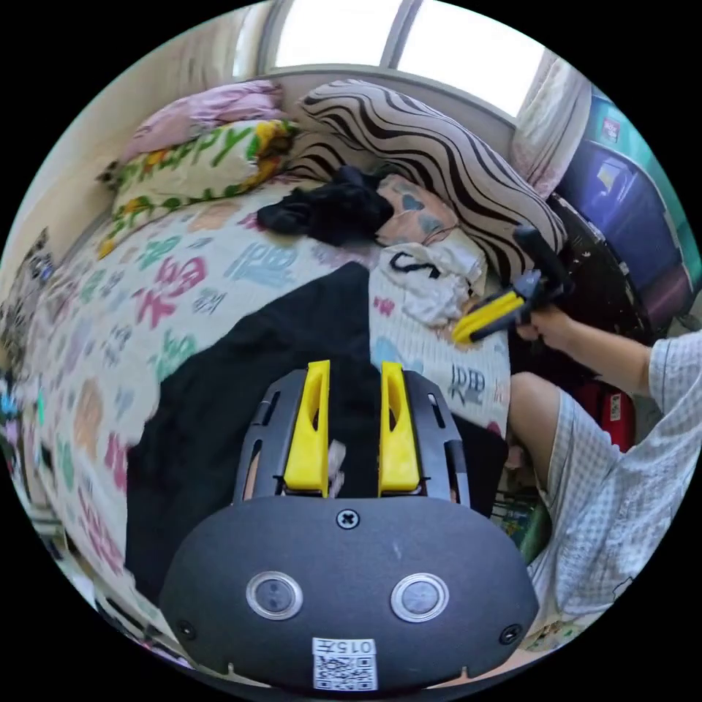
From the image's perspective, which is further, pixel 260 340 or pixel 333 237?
pixel 333 237

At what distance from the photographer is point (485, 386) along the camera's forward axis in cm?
41.4

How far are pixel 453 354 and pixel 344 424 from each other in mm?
288

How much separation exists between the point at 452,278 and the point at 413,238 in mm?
157

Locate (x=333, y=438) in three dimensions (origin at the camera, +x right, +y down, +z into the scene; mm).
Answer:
(-32, 126, 309)

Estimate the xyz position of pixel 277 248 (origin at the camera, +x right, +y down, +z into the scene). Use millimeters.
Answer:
(-198, -284, 468)

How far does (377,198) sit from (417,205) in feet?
0.380

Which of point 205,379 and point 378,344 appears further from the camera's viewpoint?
point 378,344

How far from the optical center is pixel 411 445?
7.3 centimetres

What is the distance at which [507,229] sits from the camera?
40.3 centimetres

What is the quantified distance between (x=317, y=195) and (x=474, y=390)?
2.112ft

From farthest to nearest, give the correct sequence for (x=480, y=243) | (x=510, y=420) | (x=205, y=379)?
(x=480, y=243) > (x=510, y=420) > (x=205, y=379)

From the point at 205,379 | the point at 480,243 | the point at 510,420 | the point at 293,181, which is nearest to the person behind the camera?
the point at 205,379

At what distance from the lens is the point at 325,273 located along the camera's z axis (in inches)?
18.02

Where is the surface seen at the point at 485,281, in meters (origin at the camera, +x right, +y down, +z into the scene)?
(0.420, -0.243, 0.553)

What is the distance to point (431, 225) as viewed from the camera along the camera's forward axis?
1.561 feet

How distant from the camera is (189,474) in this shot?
9.43 inches

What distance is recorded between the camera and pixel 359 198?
1.390 feet

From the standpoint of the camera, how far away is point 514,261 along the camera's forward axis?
1.470 ft

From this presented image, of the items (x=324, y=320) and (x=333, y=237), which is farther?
(x=333, y=237)

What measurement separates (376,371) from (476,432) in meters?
0.247

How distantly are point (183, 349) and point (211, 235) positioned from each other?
38.7cm

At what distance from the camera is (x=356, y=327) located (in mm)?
396
